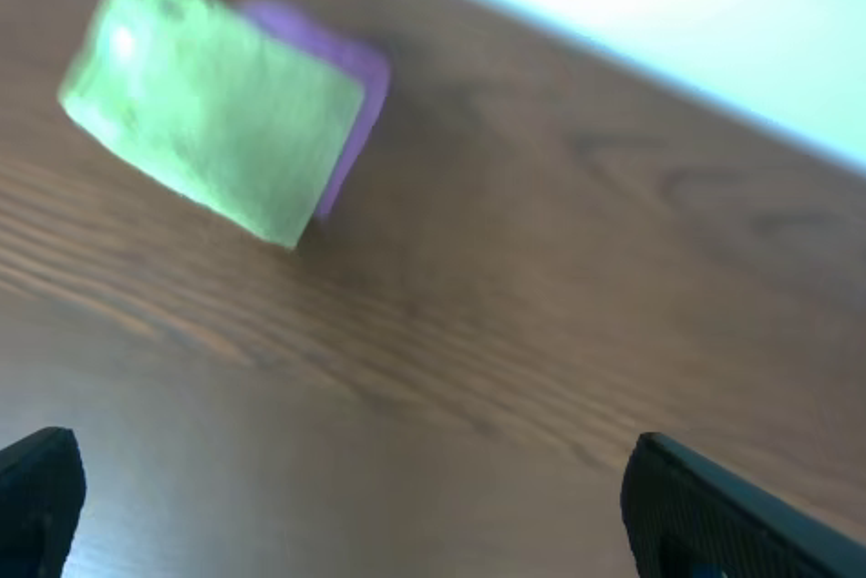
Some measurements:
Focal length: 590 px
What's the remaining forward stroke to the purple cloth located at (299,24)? Close to 0.376 m.
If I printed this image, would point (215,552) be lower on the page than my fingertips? Yes.
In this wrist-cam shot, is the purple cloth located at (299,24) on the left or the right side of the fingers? Confirmed: left.
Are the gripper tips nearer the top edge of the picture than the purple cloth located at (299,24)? No.
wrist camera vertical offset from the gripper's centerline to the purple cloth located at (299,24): Estimate: 0.032 m up.
